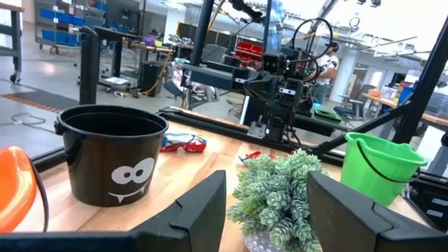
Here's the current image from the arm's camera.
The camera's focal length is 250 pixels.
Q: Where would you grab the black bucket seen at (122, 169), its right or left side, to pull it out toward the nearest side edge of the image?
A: Left
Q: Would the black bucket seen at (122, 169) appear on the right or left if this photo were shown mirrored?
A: Right
